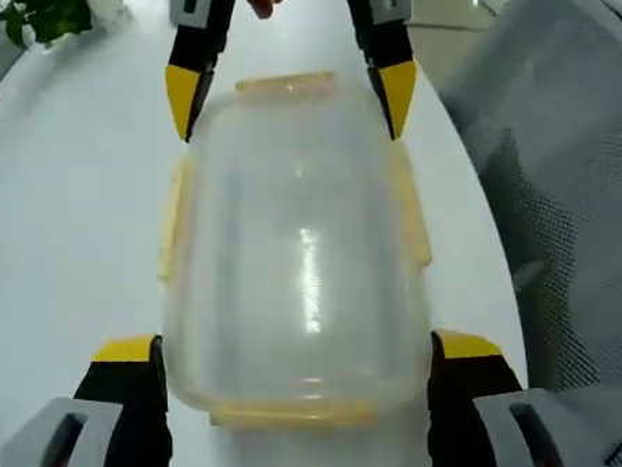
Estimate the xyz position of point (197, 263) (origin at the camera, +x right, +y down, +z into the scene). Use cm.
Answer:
(-6.5, 1.9, 16.0)

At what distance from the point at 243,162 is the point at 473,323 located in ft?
0.613

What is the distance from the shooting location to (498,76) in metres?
0.195

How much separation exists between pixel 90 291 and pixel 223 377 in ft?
0.496

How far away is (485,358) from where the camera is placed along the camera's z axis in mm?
82

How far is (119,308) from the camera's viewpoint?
0.185 m

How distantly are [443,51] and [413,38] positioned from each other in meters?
0.218

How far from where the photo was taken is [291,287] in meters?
0.158

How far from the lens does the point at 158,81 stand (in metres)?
0.289

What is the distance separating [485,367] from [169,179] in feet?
0.818

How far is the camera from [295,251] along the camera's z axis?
16.6cm

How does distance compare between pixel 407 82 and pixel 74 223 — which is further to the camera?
pixel 74 223

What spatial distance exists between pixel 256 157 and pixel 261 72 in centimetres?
15.0

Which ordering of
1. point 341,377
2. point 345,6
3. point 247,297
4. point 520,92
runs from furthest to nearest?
point 345,6, point 520,92, point 247,297, point 341,377

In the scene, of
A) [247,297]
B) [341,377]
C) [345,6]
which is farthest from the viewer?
[345,6]

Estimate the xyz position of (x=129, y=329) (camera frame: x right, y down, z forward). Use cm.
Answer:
(-13.2, 7.5, 17.9)

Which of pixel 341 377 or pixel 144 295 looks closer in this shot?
pixel 341 377

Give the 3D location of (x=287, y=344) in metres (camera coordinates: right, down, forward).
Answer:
(-0.012, 0.057, 0.144)

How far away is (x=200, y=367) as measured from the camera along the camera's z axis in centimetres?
13.4

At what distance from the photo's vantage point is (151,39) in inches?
13.55

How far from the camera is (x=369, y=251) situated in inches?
6.46

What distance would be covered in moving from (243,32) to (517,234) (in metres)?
0.395

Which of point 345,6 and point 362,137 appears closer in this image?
point 362,137
